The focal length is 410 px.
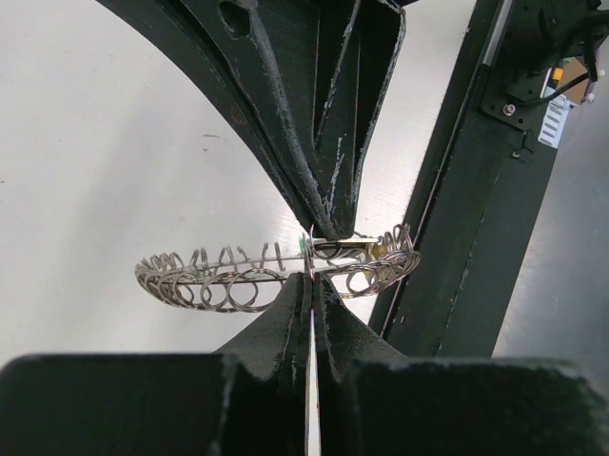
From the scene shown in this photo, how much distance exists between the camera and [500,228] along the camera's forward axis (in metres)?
0.49

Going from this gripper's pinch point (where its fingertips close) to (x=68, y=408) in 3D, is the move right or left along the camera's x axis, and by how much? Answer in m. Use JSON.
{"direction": "left", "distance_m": 0.021}

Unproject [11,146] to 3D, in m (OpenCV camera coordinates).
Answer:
(-0.294, -0.082, 0.422)

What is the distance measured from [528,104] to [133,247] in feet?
1.58

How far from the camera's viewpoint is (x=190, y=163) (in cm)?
44.2

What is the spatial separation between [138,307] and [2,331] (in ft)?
0.42

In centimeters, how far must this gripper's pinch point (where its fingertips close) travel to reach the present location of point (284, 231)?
30.1

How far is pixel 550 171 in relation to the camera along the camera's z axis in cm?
49.9

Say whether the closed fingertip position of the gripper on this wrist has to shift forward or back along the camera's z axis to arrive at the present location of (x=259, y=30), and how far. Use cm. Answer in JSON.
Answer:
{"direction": "back", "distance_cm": 4.3}

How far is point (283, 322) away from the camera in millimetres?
96

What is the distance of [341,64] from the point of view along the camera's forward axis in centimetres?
12.8

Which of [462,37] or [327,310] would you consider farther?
[462,37]

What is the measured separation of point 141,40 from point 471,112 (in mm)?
384

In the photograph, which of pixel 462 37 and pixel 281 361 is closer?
pixel 281 361

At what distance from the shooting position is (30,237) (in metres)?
0.42

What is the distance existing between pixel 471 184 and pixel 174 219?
1.120ft

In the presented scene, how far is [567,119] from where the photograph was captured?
50.9 cm

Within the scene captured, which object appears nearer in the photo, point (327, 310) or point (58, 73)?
point (327, 310)

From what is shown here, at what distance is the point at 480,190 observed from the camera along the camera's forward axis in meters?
0.49

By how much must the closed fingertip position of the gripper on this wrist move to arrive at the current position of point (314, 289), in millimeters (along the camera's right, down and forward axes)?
(0, -1, -27)

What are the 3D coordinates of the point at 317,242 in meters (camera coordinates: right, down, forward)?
(0.005, 0.005, 0.149)

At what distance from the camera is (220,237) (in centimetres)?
44.1

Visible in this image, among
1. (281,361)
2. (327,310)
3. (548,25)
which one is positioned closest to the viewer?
(281,361)

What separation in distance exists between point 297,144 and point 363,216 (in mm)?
345

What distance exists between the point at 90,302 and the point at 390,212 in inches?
13.00

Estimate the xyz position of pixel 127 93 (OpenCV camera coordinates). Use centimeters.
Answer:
(-18.6, -14.1, 44.0)

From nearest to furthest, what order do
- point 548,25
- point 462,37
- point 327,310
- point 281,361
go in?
1. point 281,361
2. point 327,310
3. point 548,25
4. point 462,37
